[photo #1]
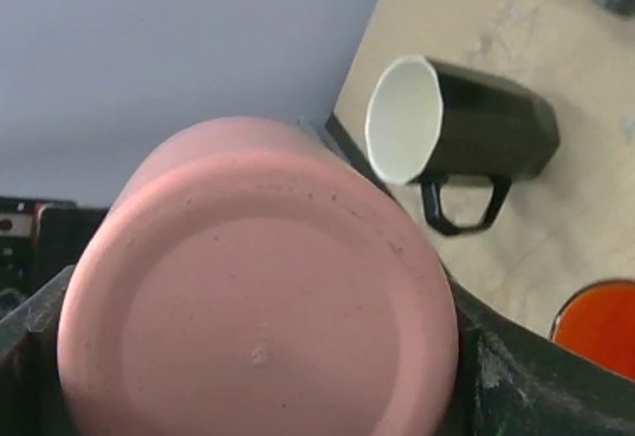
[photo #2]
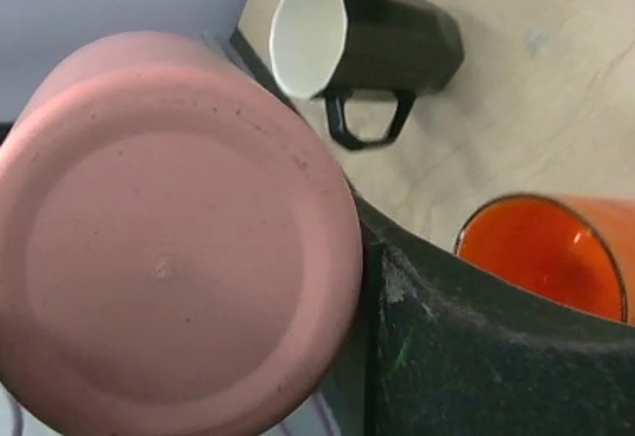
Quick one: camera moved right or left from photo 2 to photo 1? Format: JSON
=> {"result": "left"}
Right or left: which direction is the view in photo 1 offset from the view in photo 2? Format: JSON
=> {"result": "left"}
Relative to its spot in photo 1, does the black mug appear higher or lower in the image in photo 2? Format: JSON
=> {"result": "higher"}
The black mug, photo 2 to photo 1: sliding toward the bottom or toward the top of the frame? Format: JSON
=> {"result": "toward the bottom"}
